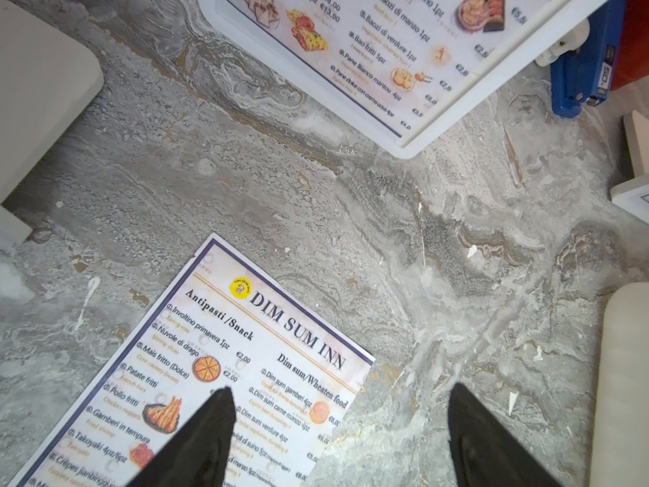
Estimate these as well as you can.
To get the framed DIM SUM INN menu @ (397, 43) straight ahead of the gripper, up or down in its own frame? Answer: up
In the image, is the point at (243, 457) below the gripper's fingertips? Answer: yes
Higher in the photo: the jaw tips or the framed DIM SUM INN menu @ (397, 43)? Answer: the framed DIM SUM INN menu @ (397, 43)
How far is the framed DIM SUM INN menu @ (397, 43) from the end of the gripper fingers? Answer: 17 centimetres
